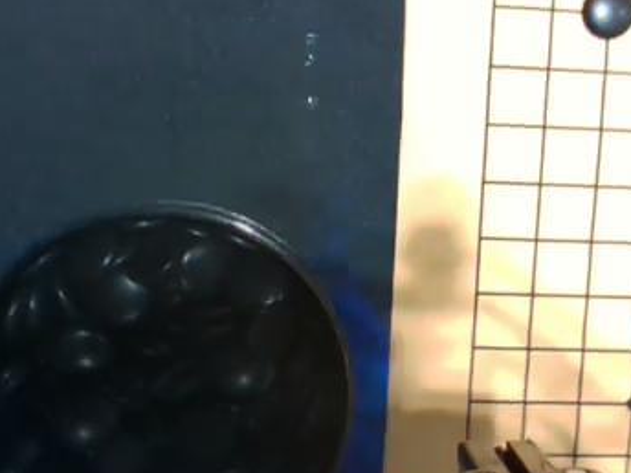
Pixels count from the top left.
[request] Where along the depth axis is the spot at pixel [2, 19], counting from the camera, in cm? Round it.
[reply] 31
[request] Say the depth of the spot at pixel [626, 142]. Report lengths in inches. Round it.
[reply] 13
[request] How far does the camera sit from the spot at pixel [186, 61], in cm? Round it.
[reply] 32
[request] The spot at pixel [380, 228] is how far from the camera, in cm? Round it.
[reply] 33
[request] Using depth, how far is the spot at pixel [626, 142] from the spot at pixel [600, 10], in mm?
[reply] 53
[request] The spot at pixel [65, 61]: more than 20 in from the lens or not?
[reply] No.
